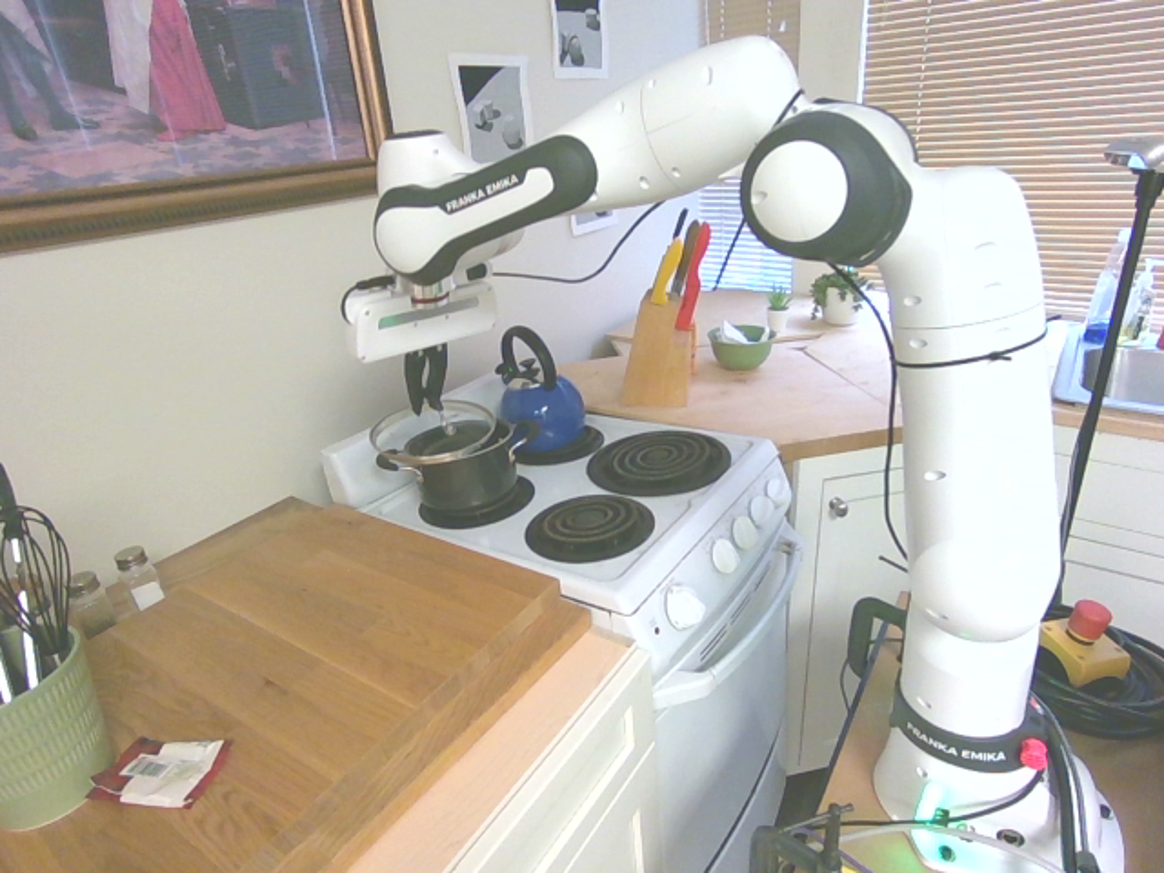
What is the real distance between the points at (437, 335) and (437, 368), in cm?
5.0
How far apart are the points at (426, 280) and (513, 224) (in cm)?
12.4
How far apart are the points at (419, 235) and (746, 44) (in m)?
0.334
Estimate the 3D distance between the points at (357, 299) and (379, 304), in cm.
2.5
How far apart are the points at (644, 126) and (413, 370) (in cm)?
45.7
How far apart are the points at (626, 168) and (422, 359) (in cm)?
41.0
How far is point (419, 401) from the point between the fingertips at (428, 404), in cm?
1.5
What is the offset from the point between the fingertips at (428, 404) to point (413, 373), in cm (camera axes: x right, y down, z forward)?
-1.0, -3.8, -4.1
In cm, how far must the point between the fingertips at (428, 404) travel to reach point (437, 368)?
5.8
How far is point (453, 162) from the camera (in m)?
0.781
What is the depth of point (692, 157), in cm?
61.0
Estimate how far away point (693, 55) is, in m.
0.598
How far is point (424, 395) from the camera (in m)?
0.959
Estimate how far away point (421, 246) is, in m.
0.704
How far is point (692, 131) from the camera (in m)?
0.595
